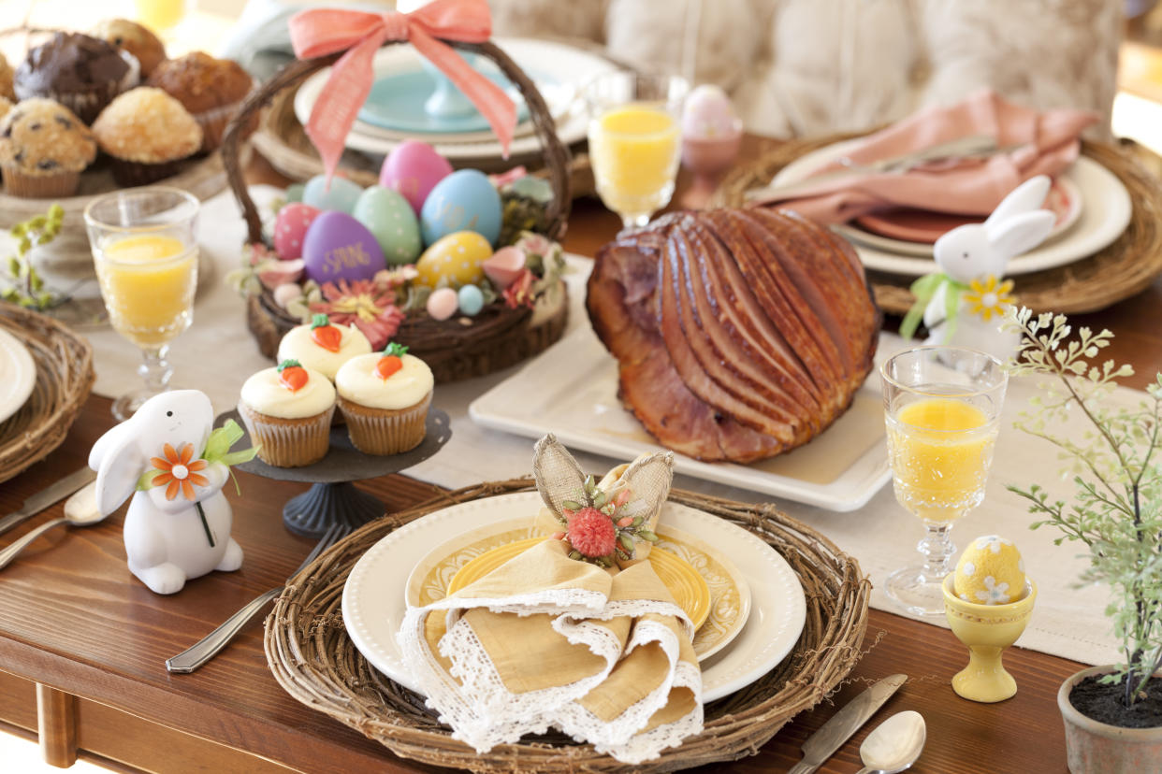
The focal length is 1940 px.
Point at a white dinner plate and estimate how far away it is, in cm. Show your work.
Position in the image: (433, 530)
Endpoints: (350, 576), (803, 604)
Apparent size = √((803 − 350)² + (604 − 576)²) = 454 px
Physical size ≈ 27.0 cm
Depth = focal length × physical size / apparent size = 1940 × 27.0 / 454 = 115.4 cm
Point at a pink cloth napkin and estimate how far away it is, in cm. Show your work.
Position in the image: (951, 179)
Endpoints: (767, 205), (1097, 119)
Apparent size = √((1097 − 767)² + (205 − 119)²) = 341 px
Physical size ≈ 29.9 cm
Depth = focal length × physical size / apparent size = 1940 × 29.9 / 341 = 170.1 cm
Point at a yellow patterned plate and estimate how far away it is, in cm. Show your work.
Position in the image: (668, 535)
Endpoints: (424, 556), (749, 591)
Apparent size = √((749 − 424)² + (591 − 556)²) = 327 px
Physical size ≈ 19.8 cm
Depth = focal length × physical size / apparent size = 1940 × 19.8 / 327 = 117.5 cm
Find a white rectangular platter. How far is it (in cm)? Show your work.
Position in the image: (615, 429)
Endpoints: (493, 388), (890, 475)
Apparent size = √((890 − 493)² + (475 − 388)²) = 406 px
Physical size ≈ 29.4 cm
Depth = focal length × physical size / apparent size = 1940 × 29.4 / 406 = 140.5 cm
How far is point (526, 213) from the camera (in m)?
1.571
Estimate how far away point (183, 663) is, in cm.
115.0
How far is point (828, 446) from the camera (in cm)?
137.6
